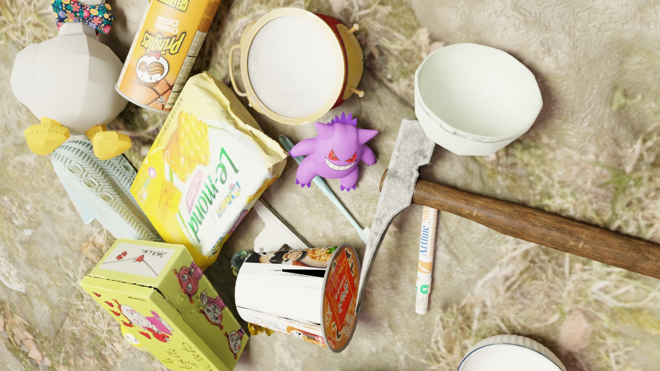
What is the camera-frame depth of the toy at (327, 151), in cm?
53.5
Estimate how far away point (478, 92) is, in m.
0.425
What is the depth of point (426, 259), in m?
0.540
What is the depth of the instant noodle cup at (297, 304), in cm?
56.9
